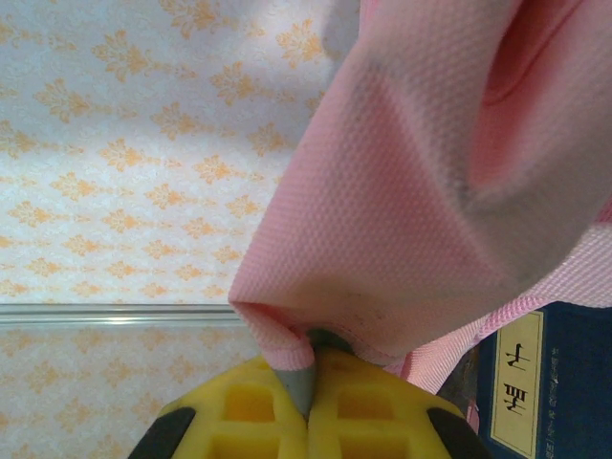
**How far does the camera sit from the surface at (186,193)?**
58.6cm

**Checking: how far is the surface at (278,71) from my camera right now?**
45.3cm

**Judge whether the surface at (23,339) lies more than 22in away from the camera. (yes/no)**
Yes

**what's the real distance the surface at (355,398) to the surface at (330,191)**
4.0cm

